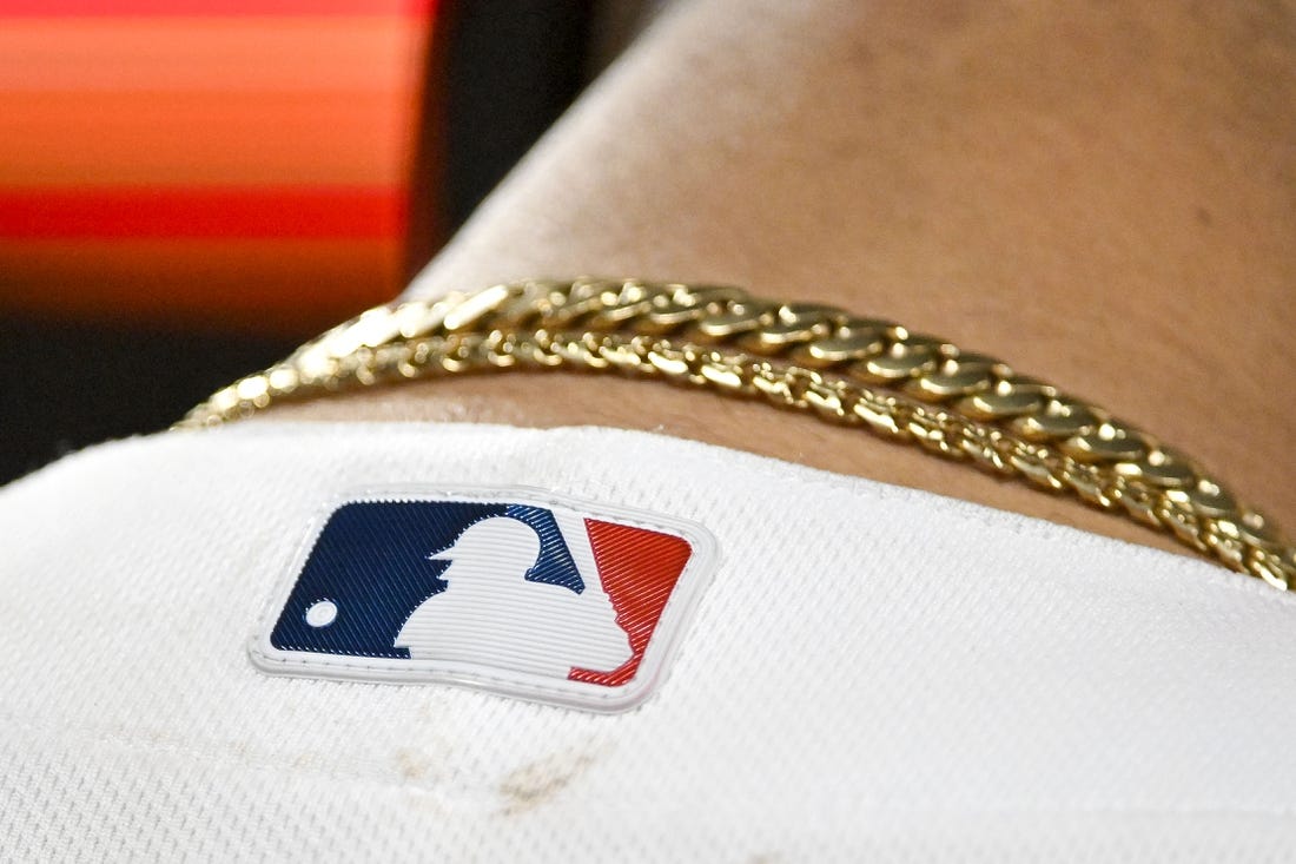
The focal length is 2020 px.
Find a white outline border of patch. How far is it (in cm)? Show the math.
Location: (481, 672)
Edge pixels: (259, 626), (699, 594)
Size in pixels = √((699 − 259)² + (626 − 594)²) = 441 px
Physical size ≈ 3.6 cm
Distance = focal length × physical size ÷ size in pixels = 2020 × 3.6 ÷ 441 = 16.5 cm
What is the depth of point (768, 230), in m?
0.209
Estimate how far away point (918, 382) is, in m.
0.192
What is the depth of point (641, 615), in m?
0.165
